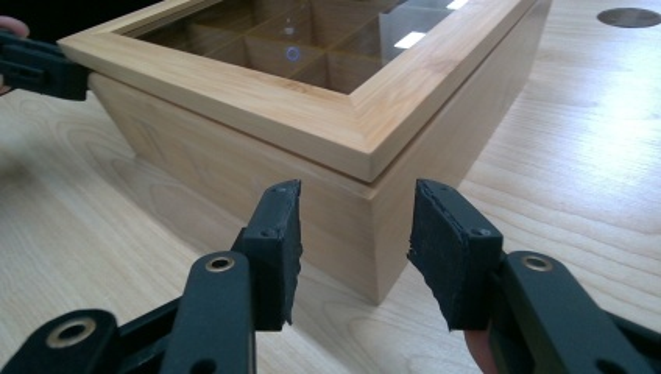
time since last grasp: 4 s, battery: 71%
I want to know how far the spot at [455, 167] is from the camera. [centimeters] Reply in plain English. It's roughly 18.2 cm from the lens.
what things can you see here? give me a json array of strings ["wooden box with a clear lid", "black gripper jaws", "wood-grain table", "another black gripper at the left edge", "round disc on the table"]
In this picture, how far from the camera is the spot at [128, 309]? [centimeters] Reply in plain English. The depth is 17.4 cm.
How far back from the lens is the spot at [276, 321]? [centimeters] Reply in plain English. Looks like 7.4 cm.
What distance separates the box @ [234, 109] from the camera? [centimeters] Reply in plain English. About 11.6 cm from the camera.
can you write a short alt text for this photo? a black gripper reaches toward the corner of a light wooden box with a clear-topped lid on a table.
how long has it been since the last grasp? it's been 4 seconds since the last grasp.
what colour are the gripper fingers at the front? the gripper fingers are black.
